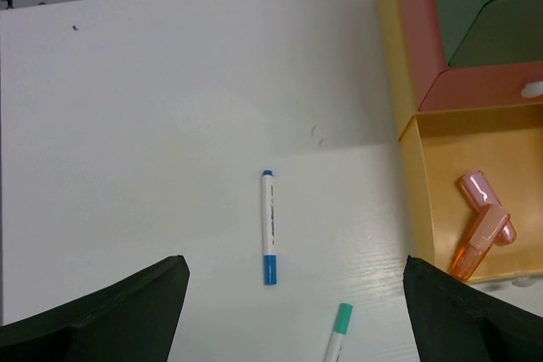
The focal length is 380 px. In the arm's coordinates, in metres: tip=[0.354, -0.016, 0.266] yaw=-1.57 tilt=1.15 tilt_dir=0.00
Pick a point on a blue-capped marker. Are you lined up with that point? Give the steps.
Blue-capped marker: pixel (269, 253)
Going straight down, the gripper lands at: (302, 303)
Gap right in the image ~ -0.033 m
Gap up in the image ~ 0.050 m
Image right, in the arm's axes = (cos(yaw), sin(yaw)) = (cos(-1.57), sin(-1.57)) = (0.001, -1.000)
Image up, in the arm's axes = (-sin(yaw), cos(yaw)) = (1.000, 0.001)
Move = gap right * image right + gap up * image up = -0.033 * (0.001, -1.000) + 0.050 * (1.000, 0.001) = (0.050, 0.033) m
Goal = tip + move = (0.354, -0.016) + (0.050, 0.033) = (0.404, 0.017) m
Distance to move = sqrt(0.050**2 + 0.033**2) = 0.060 m
Lined up (within 0.02 m)? 0.060 >= 0.02, so no
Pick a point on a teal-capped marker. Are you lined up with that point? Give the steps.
Teal-capped marker: pixel (342, 317)
Going straight down, the gripper lands at: (302, 303)
Gap right in the image ~ 0.041 m
Gap up in the image ~ -0.014 m
Image right, in the arm's axes = (cos(yaw), sin(yaw)) = (cos(-1.57), sin(-1.57)) = (0.001, -1.000)
Image up, in the arm's axes = (-sin(yaw), cos(yaw)) = (1.000, 0.001)
Move = gap right * image right + gap up * image up = 0.041 * (0.001, -1.000) + (-0.014) * (1.000, 0.001) = (-0.014, -0.041) m
Goal = tip + move = (0.354, -0.016) + (-0.014, -0.041) = (0.340, -0.057) m
Distance to move = sqrt((-0.014)**2 + (-0.041)**2) = 0.043 m
Lined up (within 0.02 m)? 0.043 >= 0.02, so no
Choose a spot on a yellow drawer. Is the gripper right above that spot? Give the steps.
Yellow drawer: pixel (538, 154)
Going straight down, the gripper lands at: (302, 303)
Gap right in the image ~ 0.267 m
Gap up in the image ~ 0.161 m
Image right, in the arm's axes = (cos(yaw), sin(yaw)) = (cos(-1.57), sin(-1.57)) = (0.001, -1.000)
Image up, in the arm's axes = (-sin(yaw), cos(yaw)) = (1.000, 0.001)
Move = gap right * image right + gap up * image up = 0.267 * (0.001, -1.000) + 0.161 * (1.000, 0.001) = (0.161, -0.267) m
Goal = tip + move = (0.354, -0.016) + (0.161, -0.267) = (0.515, -0.283) m
Distance to move = sqrt(0.161**2 + (-0.267)**2) = 0.312 m
Lined up (within 0.02 m)? 0.312 >= 0.02, so no
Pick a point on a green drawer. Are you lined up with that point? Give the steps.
Green drawer: pixel (493, 22)
Going straight down, the gripper lands at: (302, 303)
Gap right in the image ~ 0.123 m
Gap up in the image ~ 0.157 m
Image right, in the arm's axes = (cos(yaw), sin(yaw)) = (cos(-1.57), sin(-1.57)) = (0.001, -1.000)
Image up, in the arm's axes = (-sin(yaw), cos(yaw)) = (1.000, 0.001)
Move = gap right * image right + gap up * image up = 0.123 * (0.001, -1.000) + 0.157 * (1.000, 0.001) = (0.157, -0.123) m
Goal = tip + move = (0.354, -0.016) + (0.157, -0.123) = (0.511, -0.139) m
Distance to move = sqrt(0.157**2 + (-0.123)**2) = 0.199 m
Lined up (within 0.02 m)? 0.199 >= 0.02, so no
